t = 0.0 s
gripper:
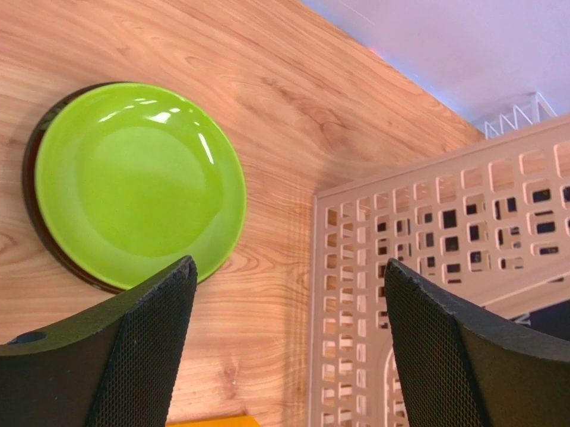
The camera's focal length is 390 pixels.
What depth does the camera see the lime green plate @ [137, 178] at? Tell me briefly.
0.29 m, roughly.
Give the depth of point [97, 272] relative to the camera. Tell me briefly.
It's roughly 0.25 m from the lens.
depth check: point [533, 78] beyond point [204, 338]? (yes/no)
yes
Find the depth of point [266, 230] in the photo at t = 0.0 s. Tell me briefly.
Point [266, 230] in the photo at t = 0.0 s sits about 0.37 m away.
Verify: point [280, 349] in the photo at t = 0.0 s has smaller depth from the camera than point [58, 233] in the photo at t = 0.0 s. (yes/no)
no
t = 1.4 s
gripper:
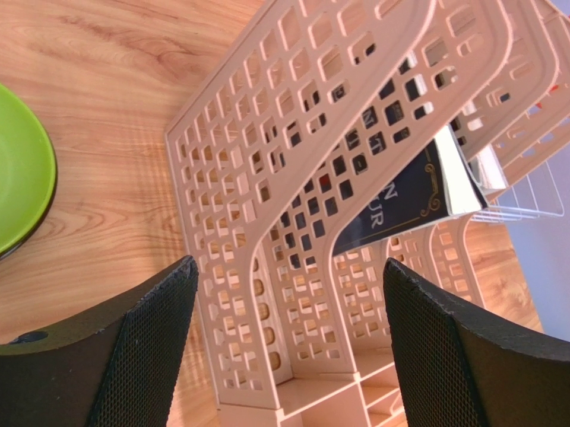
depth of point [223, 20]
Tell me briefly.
0.47 m or so.
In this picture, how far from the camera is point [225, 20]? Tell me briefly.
0.47 m.
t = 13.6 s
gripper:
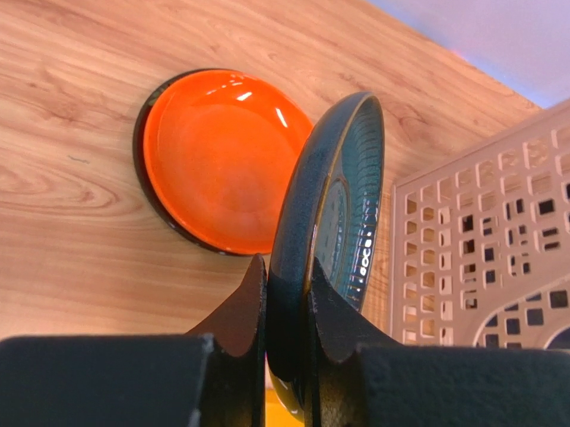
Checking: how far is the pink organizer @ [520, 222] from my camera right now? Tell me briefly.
About 0.27 m from the camera.
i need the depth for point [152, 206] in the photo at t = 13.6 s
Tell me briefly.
Its depth is about 0.27 m.
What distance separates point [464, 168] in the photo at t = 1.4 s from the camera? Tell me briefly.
0.26 m or so.
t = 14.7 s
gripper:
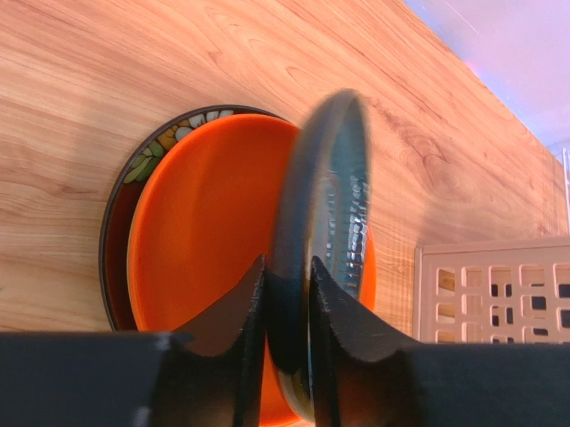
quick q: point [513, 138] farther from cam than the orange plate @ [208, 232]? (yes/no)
yes
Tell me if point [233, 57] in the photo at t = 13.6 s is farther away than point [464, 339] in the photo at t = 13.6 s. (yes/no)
yes
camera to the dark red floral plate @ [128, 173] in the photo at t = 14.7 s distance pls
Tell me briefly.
The depth is 0.15 m.
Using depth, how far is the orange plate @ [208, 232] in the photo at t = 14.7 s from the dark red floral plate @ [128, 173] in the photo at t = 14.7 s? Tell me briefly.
About 0.04 m.
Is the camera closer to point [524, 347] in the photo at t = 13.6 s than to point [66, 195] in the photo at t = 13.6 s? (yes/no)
yes
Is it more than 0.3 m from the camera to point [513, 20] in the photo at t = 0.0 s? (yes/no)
yes
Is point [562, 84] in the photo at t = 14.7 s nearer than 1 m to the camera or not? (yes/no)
yes
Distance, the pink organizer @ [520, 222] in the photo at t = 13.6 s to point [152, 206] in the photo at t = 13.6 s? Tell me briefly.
roughly 0.26 m
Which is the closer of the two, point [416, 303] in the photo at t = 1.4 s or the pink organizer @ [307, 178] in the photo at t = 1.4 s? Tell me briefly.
Point [416, 303] in the photo at t = 1.4 s is closer.
